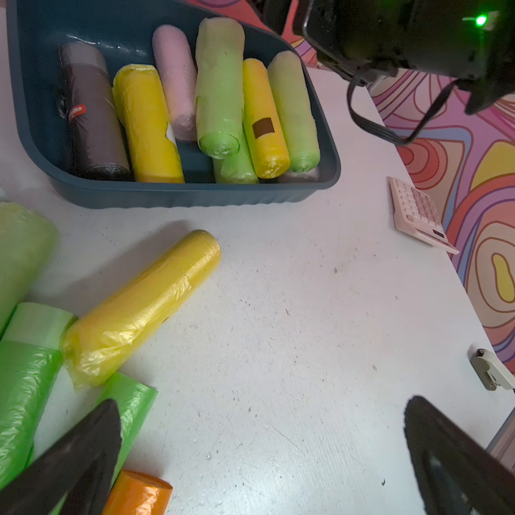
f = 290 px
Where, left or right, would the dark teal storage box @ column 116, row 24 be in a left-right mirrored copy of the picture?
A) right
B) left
A
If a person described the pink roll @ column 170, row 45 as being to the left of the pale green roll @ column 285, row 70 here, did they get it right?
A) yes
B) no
A
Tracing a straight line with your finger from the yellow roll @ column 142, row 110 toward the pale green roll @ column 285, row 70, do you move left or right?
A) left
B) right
B
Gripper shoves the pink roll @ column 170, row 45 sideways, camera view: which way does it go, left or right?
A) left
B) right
A
